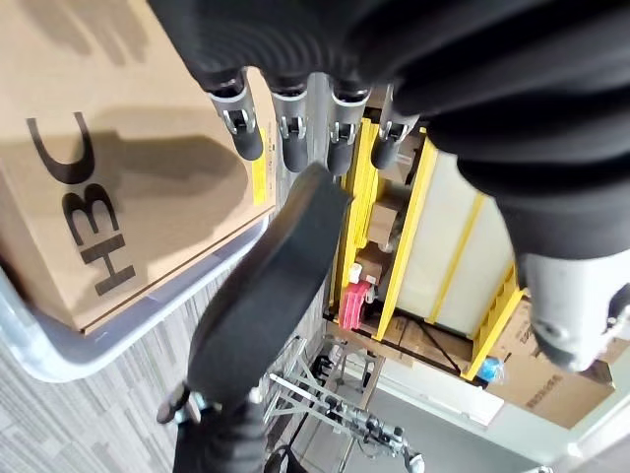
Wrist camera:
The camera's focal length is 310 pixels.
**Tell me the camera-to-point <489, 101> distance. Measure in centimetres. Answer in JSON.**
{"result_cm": 5.3}

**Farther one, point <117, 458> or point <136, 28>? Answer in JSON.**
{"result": "point <117, 458>"}

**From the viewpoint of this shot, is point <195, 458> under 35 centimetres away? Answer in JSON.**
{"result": true}

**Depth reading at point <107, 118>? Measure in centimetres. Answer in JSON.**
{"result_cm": 25.5}

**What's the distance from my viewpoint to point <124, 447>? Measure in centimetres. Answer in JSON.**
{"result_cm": 116.9}

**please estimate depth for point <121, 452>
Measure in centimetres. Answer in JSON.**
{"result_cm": 116.1}

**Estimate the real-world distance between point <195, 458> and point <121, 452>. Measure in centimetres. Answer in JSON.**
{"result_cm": 133.4}

